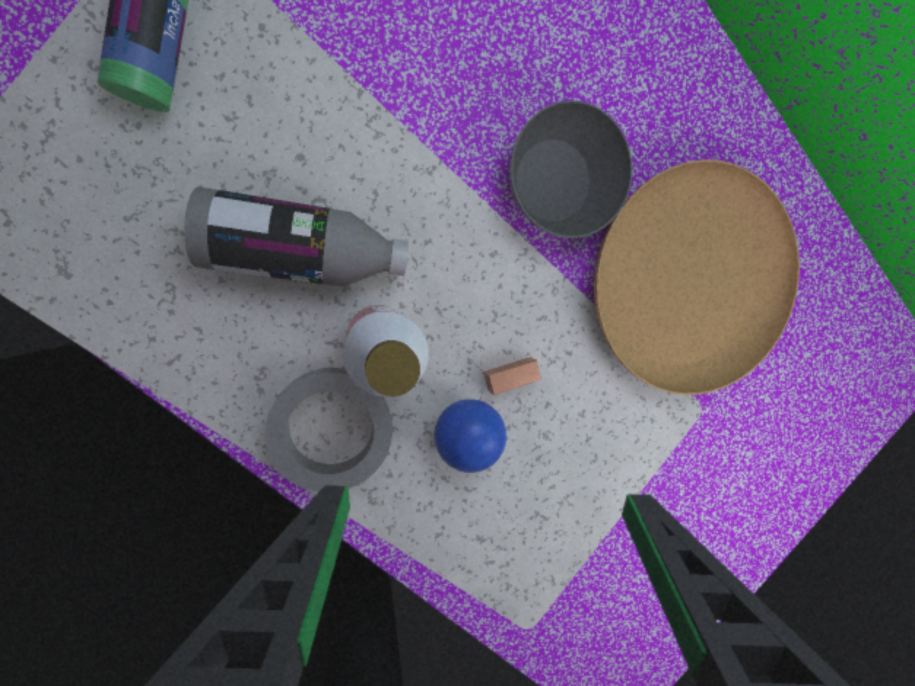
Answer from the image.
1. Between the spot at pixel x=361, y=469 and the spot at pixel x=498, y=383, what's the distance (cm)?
14.9
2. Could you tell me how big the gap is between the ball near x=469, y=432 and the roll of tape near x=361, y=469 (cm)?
3.7
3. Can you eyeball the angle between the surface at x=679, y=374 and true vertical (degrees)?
60
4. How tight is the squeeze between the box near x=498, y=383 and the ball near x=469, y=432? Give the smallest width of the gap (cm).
1.1
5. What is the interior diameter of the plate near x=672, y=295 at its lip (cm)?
22.5
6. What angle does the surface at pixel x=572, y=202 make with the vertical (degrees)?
89
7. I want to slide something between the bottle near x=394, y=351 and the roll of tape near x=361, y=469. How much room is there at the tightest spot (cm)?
1.2
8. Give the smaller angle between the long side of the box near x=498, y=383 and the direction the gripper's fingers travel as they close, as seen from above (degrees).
17
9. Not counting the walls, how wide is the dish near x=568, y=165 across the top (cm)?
11.0
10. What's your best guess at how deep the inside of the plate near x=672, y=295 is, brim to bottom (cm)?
2.5
